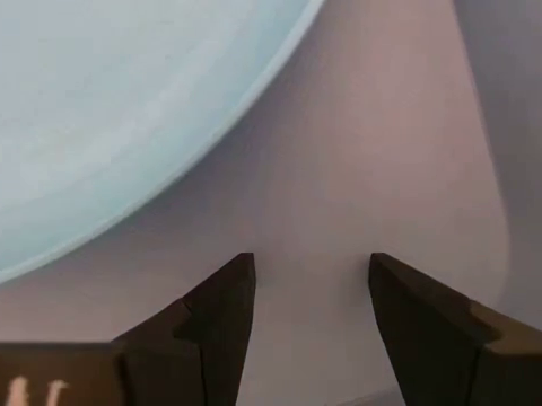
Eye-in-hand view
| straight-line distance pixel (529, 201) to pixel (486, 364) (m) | 0.081 |
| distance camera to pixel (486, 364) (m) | 0.055 |
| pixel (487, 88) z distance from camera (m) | 0.112 |
